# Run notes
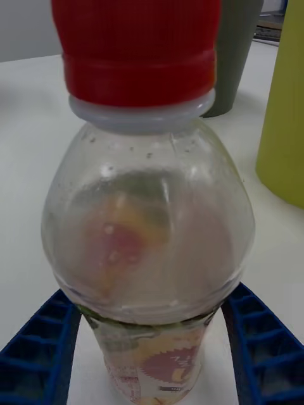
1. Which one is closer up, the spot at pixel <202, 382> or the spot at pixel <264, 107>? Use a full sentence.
Comparing the spot at pixel <202, 382> and the spot at pixel <264, 107>, the smaller distance from the camera belongs to the spot at pixel <202, 382>.
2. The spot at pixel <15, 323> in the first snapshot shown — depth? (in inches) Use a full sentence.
Judging by eye, the spot at pixel <15, 323> in the first snapshot shown is 7.7 inches from the camera.
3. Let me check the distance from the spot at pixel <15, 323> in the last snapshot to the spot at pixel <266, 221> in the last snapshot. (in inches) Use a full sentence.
A straight line from the spot at pixel <15, 323> in the last snapshot to the spot at pixel <266, 221> in the last snapshot would be 10.2 inches long.
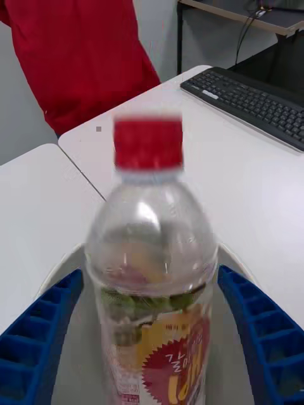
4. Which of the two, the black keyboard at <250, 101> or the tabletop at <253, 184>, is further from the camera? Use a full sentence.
Comparing the black keyboard at <250, 101> with the tabletop at <253, 184>, the object at greater depth is the black keyboard.
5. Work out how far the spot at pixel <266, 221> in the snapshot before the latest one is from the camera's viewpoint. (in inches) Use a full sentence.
Measured from the camera, the spot at pixel <266, 221> in the snapshot before the latest one is 10.7 inches away.
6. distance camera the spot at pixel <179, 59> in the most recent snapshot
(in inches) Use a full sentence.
The z-distance from the camera to the spot at pixel <179, 59> in the most recent snapshot is 74.3 inches.
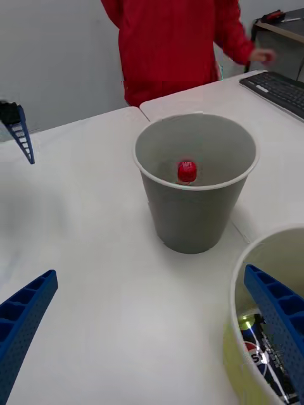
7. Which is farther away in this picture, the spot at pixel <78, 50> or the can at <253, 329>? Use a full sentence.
Checking the spot at pixel <78, 50> against the can at <253, 329>, the farther from the camera turns out to be the spot at pixel <78, 50>.
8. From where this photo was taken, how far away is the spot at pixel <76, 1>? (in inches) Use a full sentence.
Judging by eye, the spot at pixel <76, 1> is 50.2 inches from the camera.
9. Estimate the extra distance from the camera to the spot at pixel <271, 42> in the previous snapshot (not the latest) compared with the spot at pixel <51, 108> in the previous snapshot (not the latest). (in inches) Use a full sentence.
The depth offset of the spot at pixel <271, 42> in the previous snapshot (not the latest) relative to the spot at pixel <51, 108> in the previous snapshot (not the latest) is 61.1 inches.
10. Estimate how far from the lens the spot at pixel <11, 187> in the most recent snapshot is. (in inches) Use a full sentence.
The image puts the spot at pixel <11, 187> in the most recent snapshot at a depth of 27.7 inches.
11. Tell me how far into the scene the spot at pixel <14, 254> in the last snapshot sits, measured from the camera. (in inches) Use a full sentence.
The spot at pixel <14, 254> in the last snapshot appears at a camera distance of 22.0 inches.
